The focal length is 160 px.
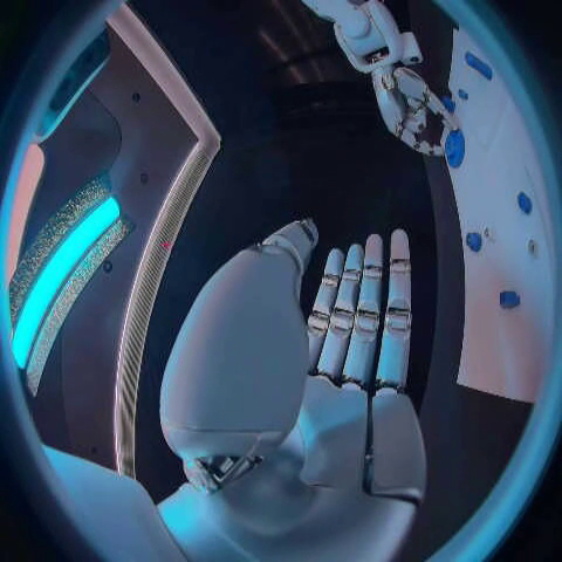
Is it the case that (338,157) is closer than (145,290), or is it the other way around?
(338,157)

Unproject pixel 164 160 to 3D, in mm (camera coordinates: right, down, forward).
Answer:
(-1184, -958, 1143)

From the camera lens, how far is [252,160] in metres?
1.078

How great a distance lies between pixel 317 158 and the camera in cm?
80.6

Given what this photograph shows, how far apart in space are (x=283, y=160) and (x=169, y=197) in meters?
1.140

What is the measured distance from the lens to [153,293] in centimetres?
113.1

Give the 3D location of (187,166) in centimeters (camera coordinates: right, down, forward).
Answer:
(-99.1, -95.1, 131.3)

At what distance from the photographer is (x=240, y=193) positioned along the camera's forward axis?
1.010m

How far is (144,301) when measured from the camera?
3.497 ft

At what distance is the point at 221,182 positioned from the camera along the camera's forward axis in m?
1.183

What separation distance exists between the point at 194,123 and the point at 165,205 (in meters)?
0.876

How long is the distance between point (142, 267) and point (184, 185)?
757 mm

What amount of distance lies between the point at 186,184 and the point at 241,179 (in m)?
0.743

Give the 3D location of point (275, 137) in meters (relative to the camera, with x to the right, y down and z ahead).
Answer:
(-0.058, -0.898, 1.050)

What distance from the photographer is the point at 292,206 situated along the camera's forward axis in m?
0.786

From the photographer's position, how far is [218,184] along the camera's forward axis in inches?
47.16

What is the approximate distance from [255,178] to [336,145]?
550 millimetres

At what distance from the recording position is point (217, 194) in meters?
1.151

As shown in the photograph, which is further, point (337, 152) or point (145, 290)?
point (145, 290)

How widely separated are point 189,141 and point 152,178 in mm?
558

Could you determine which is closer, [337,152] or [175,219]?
[337,152]
